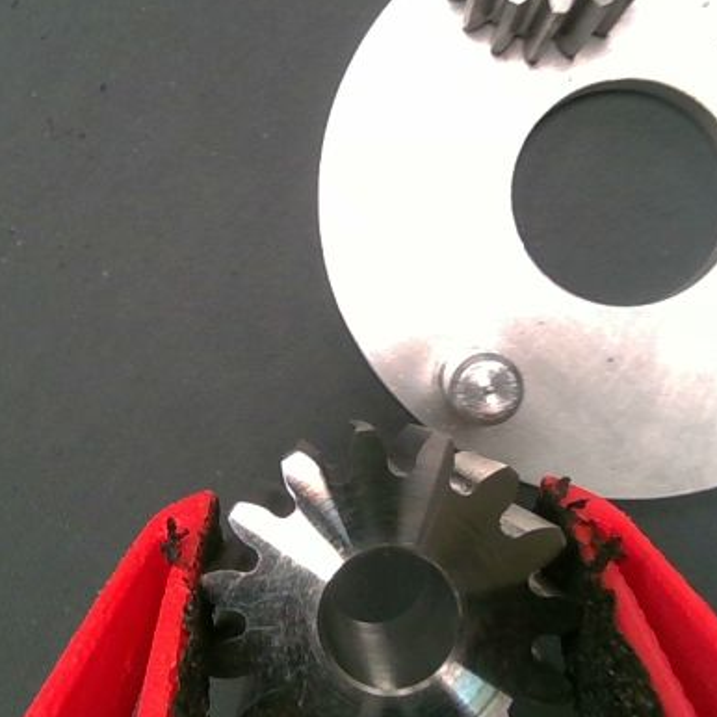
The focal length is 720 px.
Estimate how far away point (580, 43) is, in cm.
15.3
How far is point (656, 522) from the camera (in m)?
0.17
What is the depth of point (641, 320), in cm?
16.1
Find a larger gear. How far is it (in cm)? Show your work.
Location: (376, 645)
Endpoints: (214, 605), (560, 598)
Size in the image = √((560 − 214)² + (605 − 598)²) = 346 px
True size ≈ 3.9 cm
Depth = focal length × true size / size in the image = 720 × 3.9 / 346 = 8.1 cm
